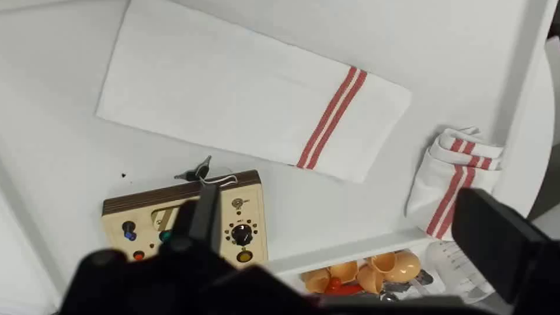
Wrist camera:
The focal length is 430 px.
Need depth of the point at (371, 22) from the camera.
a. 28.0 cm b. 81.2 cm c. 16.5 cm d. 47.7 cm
d

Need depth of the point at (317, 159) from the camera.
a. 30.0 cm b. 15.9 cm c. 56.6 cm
c

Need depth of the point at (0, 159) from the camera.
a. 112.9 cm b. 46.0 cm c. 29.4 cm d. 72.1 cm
b

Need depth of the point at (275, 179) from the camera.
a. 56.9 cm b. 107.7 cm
a

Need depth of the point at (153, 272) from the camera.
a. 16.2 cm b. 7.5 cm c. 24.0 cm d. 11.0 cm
d

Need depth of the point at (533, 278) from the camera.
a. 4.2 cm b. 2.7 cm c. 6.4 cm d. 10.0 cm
d

